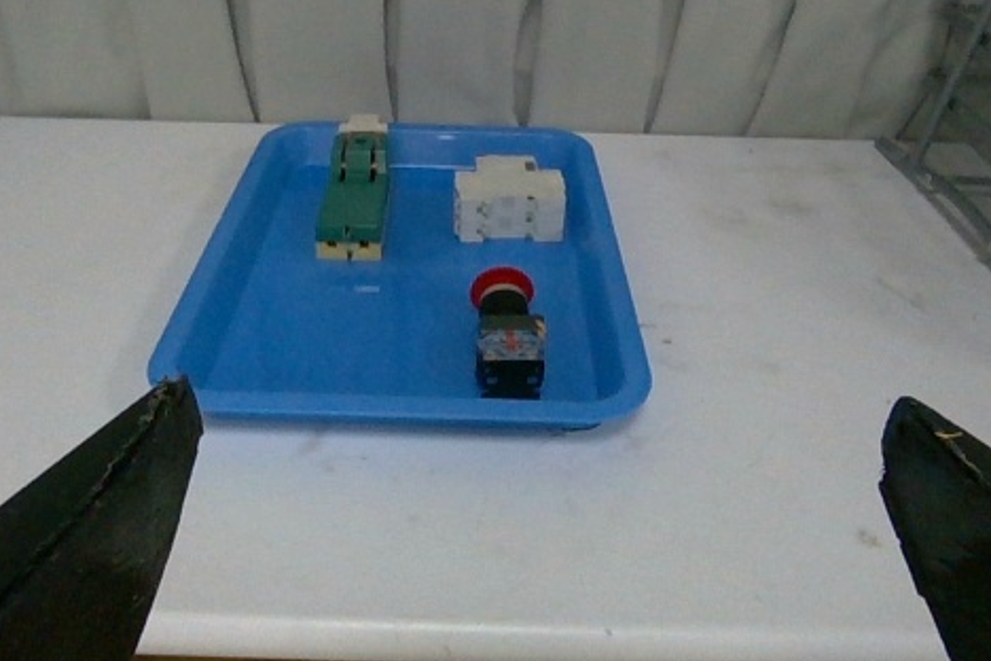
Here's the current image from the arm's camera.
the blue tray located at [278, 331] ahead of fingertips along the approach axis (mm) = 333
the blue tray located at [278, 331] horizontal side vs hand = left
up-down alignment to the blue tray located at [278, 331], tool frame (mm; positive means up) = -251
